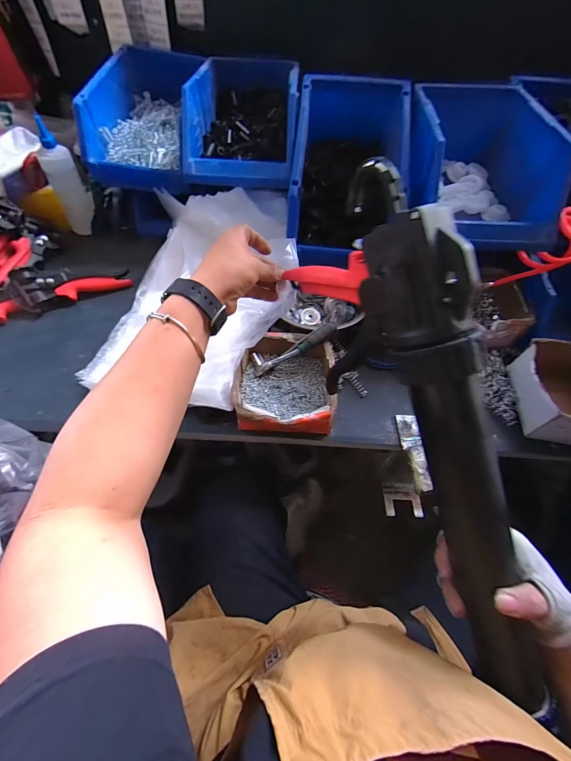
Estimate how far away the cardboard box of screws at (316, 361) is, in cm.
50.0
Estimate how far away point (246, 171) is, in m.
0.568
